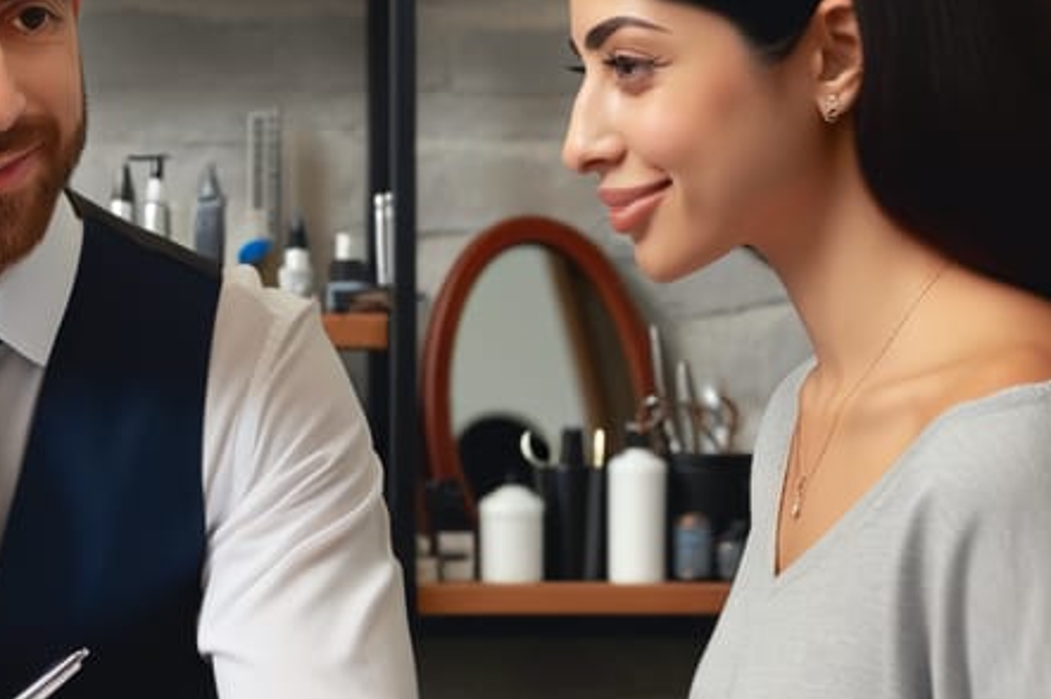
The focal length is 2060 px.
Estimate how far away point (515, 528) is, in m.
2.338
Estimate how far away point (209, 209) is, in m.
2.357
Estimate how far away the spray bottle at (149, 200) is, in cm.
235.9
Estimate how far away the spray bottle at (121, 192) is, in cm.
239.5
